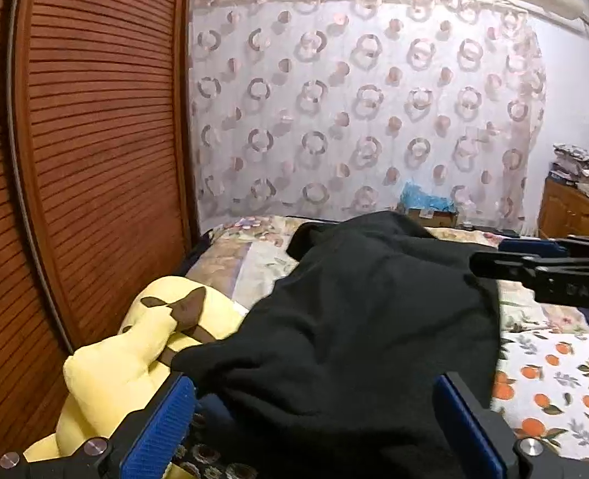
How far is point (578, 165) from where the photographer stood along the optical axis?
1.432 m

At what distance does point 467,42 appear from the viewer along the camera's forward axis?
1542 mm

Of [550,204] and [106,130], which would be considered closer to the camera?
[106,130]

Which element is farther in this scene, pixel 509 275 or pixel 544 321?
pixel 544 321

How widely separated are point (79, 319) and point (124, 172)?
371mm

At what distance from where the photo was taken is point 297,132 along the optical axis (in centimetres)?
188.0

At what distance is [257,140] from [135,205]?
3.964ft

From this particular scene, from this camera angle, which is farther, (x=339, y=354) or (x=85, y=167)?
(x=85, y=167)

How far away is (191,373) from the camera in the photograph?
15.4 cm

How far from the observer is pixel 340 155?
1.896 metres

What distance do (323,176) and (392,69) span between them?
2.437ft

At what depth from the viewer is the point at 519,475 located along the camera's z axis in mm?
51

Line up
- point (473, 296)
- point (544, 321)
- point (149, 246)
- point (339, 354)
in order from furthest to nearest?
point (149, 246) > point (544, 321) > point (473, 296) > point (339, 354)

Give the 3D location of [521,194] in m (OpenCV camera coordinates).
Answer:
(1.367, -0.326, 1.753)

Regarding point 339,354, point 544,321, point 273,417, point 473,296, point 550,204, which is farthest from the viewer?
point 550,204

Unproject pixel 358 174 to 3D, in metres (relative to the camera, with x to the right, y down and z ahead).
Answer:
(0.360, -0.377, 1.916)

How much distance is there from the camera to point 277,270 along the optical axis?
3.156 ft

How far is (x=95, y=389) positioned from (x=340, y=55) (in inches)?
74.19

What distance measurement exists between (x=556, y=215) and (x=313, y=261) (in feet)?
6.901

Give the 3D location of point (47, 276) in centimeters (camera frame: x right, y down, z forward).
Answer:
(-45.3, 4.6, 50.5)

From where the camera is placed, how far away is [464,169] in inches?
70.68

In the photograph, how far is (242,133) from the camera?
6.303 feet

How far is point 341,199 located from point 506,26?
1.528m
